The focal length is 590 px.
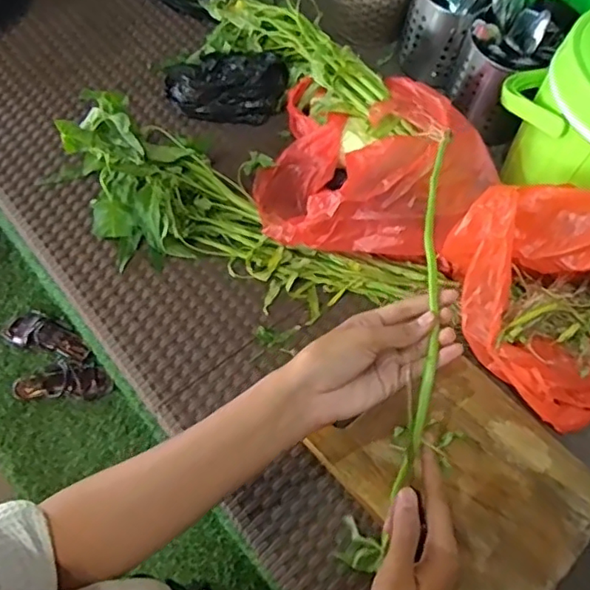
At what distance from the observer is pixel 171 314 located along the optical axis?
0.678 meters

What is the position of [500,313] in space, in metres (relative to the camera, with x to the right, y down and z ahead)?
(0.210, 0.019, 0.599)

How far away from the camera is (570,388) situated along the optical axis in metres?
0.619

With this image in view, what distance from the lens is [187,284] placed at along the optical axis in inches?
27.34

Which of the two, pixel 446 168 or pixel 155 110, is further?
pixel 155 110

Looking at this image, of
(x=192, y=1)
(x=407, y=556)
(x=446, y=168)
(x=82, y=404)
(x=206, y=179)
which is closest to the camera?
(x=407, y=556)

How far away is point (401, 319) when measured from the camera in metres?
0.461

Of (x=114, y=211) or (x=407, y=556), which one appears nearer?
(x=407, y=556)

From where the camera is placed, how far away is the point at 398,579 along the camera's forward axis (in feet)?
1.274

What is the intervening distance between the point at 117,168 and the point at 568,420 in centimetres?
57.6

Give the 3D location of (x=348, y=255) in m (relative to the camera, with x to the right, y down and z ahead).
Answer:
(0.064, -0.047, 0.702)

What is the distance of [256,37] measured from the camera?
85.2cm

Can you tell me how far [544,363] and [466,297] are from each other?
102 mm

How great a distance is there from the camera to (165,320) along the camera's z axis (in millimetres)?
675

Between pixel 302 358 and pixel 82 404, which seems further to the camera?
pixel 82 404

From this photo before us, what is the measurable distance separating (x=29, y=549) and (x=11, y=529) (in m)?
0.019

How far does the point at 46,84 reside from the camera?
2.821 feet

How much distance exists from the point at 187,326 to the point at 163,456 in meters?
0.269

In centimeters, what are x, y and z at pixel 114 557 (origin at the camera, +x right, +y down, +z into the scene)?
(-12.5, 18.1, 40.6)

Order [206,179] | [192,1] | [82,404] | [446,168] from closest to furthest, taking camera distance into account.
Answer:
[446,168] → [206,179] → [192,1] → [82,404]

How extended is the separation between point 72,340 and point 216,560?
2.131 ft

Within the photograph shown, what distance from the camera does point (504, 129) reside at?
2.631 feet

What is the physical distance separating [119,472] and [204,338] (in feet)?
0.855
